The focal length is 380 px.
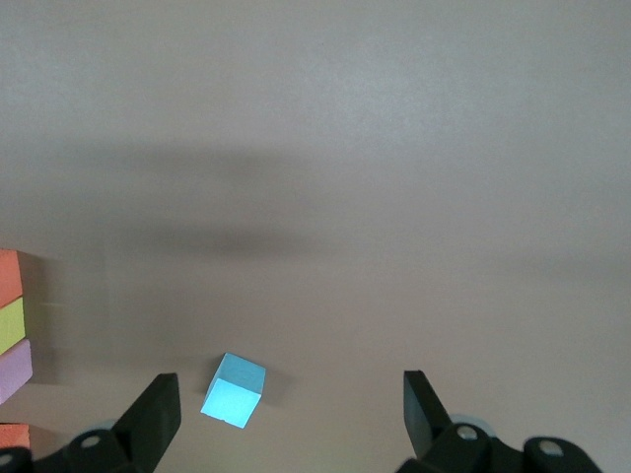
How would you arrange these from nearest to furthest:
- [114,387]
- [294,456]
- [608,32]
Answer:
[608,32]
[114,387]
[294,456]

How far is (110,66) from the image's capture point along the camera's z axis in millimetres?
425

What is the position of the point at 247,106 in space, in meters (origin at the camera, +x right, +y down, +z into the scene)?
(-0.081, -0.152, 0.441)

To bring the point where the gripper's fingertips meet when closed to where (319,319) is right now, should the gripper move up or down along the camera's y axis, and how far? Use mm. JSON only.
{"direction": "down", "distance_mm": 52}

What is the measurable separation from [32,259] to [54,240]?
0.042 meters

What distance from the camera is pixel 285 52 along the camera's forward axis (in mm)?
426

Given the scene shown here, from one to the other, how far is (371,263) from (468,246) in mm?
129

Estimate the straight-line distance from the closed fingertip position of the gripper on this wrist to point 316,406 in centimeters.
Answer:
44.0

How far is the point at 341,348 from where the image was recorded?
53.3 cm

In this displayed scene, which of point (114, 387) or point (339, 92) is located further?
point (114, 387)

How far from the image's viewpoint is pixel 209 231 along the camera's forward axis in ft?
1.579

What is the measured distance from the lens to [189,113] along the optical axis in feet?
1.448

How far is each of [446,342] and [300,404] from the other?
230 mm

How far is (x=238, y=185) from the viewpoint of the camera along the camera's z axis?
18.36 inches

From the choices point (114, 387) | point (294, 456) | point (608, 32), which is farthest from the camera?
point (294, 456)

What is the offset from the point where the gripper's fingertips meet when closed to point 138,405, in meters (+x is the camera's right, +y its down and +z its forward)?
(-0.048, -0.005, -0.040)

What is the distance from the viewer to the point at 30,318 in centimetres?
51.1

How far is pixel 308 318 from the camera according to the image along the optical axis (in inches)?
20.43

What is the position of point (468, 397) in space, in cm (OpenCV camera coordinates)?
(22.4, 23.7, 56.2)

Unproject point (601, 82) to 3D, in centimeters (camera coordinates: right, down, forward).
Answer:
(33.1, -18.2, 44.1)

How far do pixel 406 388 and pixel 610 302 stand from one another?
532 millimetres

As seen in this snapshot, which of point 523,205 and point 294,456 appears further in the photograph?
point 294,456

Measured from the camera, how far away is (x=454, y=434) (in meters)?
0.104

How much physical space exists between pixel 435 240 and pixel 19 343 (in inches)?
22.39

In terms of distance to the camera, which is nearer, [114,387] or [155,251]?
[155,251]

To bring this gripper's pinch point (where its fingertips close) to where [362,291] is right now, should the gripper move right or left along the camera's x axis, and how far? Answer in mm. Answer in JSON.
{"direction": "right", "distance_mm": 70}

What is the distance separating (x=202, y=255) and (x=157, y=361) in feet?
0.574
